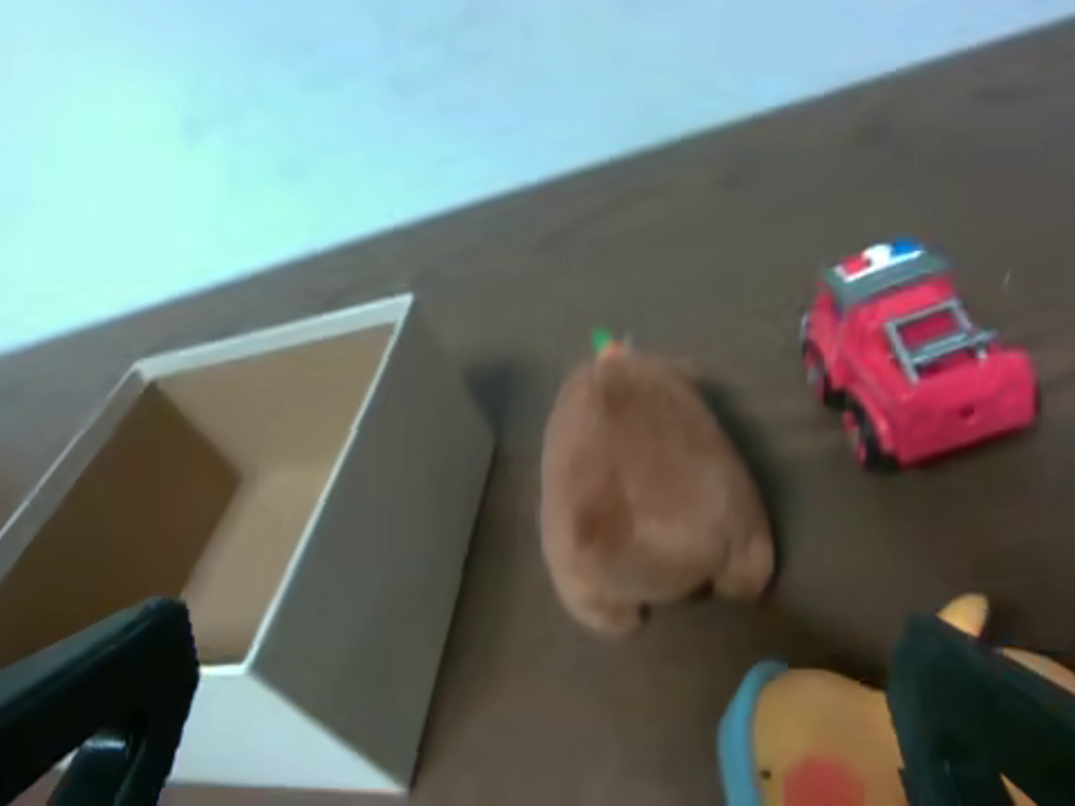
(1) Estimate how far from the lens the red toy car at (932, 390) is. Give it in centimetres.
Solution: Approx. 25.1 cm
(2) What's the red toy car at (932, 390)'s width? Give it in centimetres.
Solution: Approx. 5.8 cm
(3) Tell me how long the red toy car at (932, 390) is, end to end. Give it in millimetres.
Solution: Approx. 82 mm
